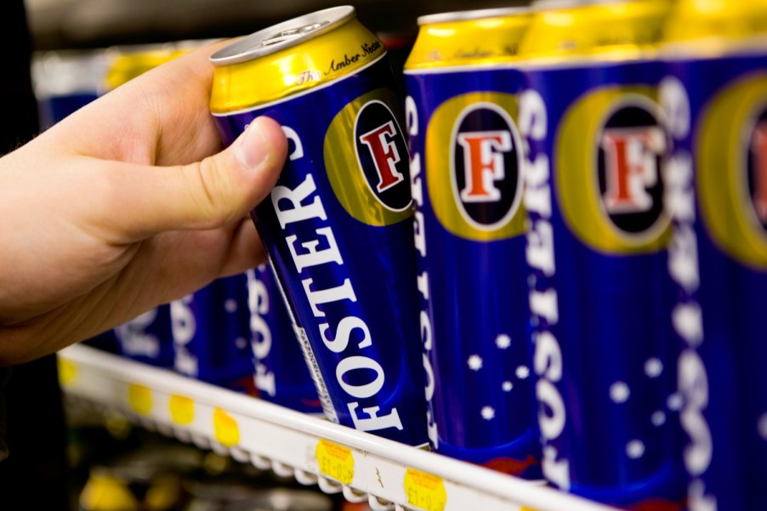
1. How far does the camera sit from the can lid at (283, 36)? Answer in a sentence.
I'd say 20.0 in.
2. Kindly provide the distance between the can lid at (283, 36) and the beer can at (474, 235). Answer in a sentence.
The distance is about 4.8 in.
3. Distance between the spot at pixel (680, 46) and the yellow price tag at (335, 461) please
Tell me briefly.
Roughly 8.4 in.
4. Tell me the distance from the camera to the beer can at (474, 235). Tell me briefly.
About 17.4 in.
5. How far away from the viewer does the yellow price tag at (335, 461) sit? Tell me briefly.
Estimated at 19.6 in.
